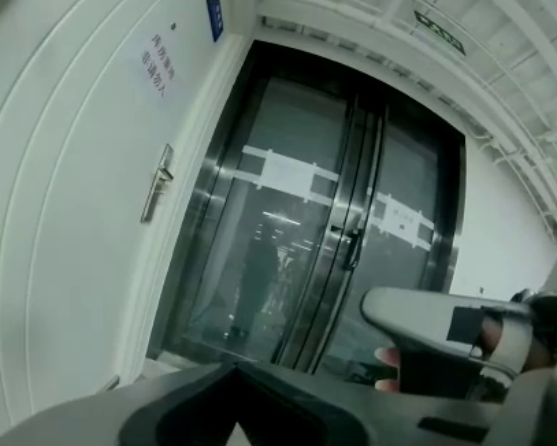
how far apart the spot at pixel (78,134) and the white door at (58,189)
132 millimeters
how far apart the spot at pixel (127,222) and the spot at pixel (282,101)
1342 millimeters
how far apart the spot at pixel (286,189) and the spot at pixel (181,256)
766 millimeters
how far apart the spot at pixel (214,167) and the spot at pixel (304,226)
667 millimeters
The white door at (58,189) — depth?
294 millimeters
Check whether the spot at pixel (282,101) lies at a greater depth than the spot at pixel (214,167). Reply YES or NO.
YES
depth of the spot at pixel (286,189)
1343 millimeters
